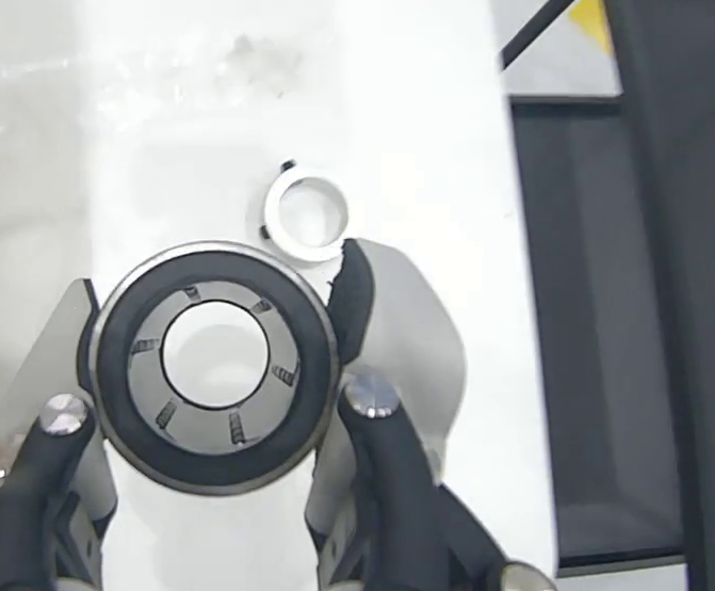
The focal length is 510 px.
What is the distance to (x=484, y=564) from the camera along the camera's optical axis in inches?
3.17

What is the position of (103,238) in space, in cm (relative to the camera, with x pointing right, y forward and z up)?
(-12.8, 23.5, 2.9)

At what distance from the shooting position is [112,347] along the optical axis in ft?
0.297

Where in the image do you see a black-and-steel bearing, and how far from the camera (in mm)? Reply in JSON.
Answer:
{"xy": [213, 384], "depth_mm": 245}

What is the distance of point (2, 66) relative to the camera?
224 millimetres

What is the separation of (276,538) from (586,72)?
1124 millimetres

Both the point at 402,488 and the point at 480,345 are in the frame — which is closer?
the point at 402,488

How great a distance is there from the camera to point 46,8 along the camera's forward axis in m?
0.234

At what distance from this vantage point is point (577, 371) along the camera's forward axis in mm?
957

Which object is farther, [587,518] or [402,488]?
[587,518]

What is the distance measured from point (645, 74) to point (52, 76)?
59.5 cm

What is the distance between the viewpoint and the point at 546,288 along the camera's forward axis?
3.157 feet

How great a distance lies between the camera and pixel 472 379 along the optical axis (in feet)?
0.953

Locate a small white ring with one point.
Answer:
(305, 214)

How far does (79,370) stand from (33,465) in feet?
0.070

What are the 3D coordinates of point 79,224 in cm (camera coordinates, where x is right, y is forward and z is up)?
(-14.0, 23.1, 3.6)

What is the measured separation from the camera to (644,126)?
59.2cm

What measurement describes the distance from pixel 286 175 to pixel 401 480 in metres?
0.199

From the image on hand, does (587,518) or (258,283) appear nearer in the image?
(258,283)
